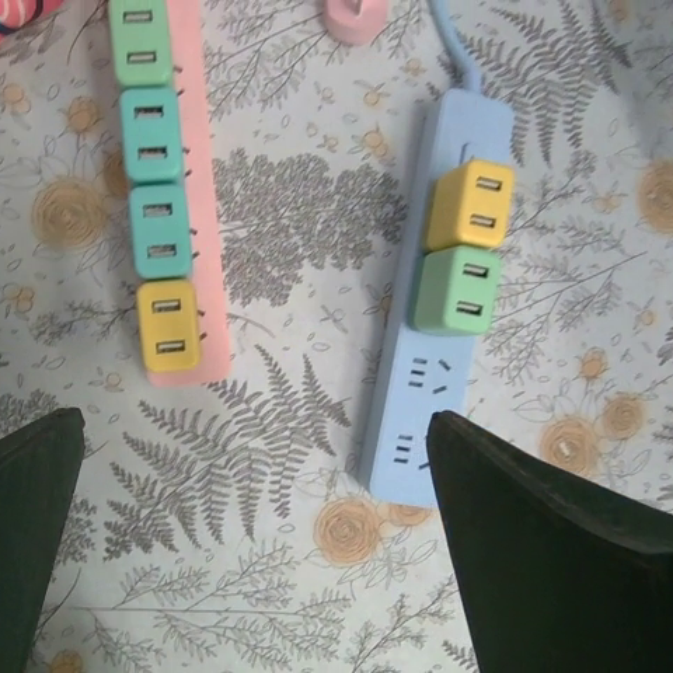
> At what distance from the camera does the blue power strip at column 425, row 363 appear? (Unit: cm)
about 32.7 cm
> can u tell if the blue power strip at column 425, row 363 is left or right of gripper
right
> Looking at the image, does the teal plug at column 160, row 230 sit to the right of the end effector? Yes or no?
no
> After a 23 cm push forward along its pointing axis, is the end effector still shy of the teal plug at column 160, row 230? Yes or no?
no
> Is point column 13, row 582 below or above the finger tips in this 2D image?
below
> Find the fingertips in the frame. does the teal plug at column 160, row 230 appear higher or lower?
higher
